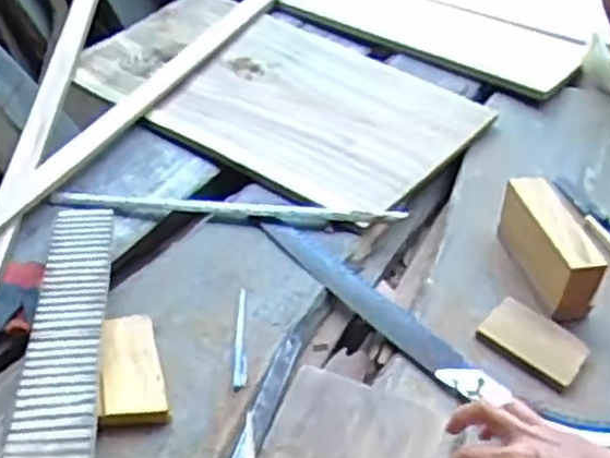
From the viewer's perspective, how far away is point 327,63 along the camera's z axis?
1141 mm

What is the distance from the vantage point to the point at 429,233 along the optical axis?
943 millimetres

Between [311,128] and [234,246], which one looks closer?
[234,246]

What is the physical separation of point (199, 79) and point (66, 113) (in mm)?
456

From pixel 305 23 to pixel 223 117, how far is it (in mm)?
289

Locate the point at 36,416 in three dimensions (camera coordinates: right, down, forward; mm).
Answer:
(-237, 165, 646)

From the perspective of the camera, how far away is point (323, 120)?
3.402 feet

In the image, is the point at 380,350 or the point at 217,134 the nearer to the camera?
the point at 380,350

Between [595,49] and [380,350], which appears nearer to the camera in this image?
[380,350]

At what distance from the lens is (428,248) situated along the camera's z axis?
0.943m

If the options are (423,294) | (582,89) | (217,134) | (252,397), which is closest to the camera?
(252,397)

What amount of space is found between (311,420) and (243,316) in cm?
15.2

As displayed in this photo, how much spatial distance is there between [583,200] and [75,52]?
2.454 ft

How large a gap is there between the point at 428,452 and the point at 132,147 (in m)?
0.577

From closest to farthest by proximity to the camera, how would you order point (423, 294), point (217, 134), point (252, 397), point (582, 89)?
1. point (252, 397)
2. point (423, 294)
3. point (217, 134)
4. point (582, 89)

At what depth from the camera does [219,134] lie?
1011 millimetres

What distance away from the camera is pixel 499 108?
105.8 centimetres

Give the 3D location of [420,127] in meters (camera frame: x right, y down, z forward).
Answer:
(0.159, -0.142, 1.026)

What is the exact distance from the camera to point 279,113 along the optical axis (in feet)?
3.479

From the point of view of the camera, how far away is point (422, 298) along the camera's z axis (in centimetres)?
83.4

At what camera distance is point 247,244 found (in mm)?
880

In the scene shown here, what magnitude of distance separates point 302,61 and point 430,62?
0.198 metres

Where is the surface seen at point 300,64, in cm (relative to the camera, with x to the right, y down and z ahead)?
(-0.7, -25.9, 115.2)
